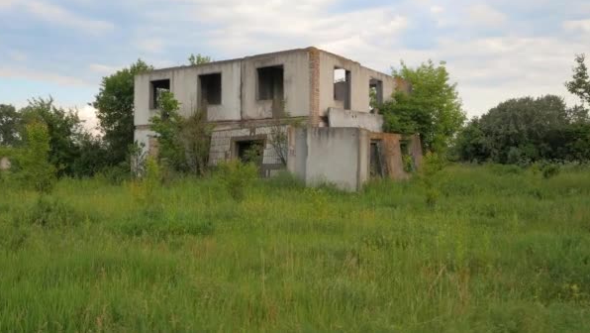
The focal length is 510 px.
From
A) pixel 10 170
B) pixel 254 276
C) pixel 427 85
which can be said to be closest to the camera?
pixel 254 276

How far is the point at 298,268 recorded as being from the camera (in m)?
5.16

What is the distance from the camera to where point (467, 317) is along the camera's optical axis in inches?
147

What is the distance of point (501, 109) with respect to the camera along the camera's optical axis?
3725 centimetres

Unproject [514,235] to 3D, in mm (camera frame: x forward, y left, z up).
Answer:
(7369, -3161, -992)

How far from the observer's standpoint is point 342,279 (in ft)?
14.9

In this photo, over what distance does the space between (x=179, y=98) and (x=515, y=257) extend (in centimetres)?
1856

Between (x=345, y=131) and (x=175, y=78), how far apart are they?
1055 cm

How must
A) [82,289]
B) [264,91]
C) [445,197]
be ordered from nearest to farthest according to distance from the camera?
[82,289] < [445,197] < [264,91]

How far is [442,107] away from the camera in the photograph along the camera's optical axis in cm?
2939

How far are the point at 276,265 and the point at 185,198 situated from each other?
691 centimetres

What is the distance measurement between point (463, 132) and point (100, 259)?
34.2 meters

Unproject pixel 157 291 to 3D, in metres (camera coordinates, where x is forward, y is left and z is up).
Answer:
(4.10, 1.10, -1.00)

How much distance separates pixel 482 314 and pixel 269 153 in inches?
586

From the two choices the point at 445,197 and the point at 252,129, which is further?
the point at 252,129

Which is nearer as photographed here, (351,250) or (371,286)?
(371,286)

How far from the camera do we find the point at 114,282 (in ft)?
14.1

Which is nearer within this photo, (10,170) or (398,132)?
(10,170)

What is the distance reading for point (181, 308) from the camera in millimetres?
3681

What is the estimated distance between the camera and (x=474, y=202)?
11.4m

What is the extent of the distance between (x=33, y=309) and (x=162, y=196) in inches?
348

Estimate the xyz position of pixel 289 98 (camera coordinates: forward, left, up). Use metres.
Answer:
(19.42, 0.21, 2.58)

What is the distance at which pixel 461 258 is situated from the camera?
5.50 m
